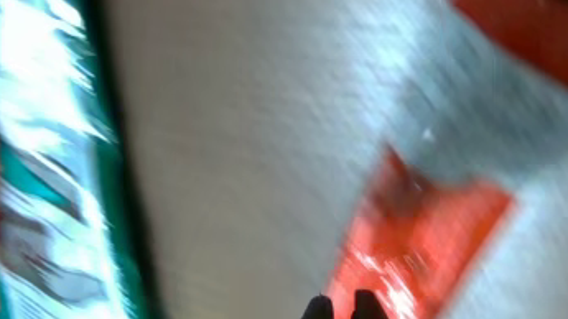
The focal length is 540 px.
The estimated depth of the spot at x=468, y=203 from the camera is 10.6 centimetres.
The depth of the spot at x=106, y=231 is 15.2 centimetres.
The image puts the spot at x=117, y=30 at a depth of 12.3 centimetres.
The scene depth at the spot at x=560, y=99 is 8.5 centimetres.
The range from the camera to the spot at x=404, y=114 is 10.2 centimetres.
